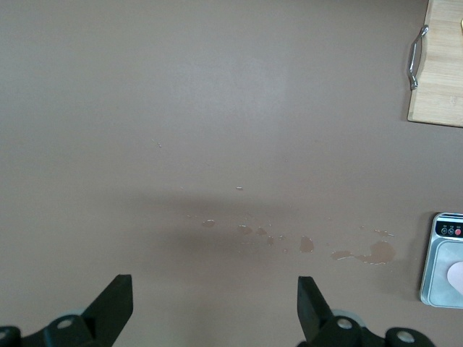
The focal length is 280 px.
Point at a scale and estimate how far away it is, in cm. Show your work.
Pixel: (443, 276)
Endpoints: (441, 213), (441, 306)
Apparent size = 306 - 213 = 93 px
Physical size ≈ 19.4 cm
Distance from the camera = focal length × physical size / apparent size = 280 × 19.4 / 93 = 58.4 cm
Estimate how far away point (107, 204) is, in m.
0.565
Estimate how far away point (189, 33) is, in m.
0.521
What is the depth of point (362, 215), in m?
0.582
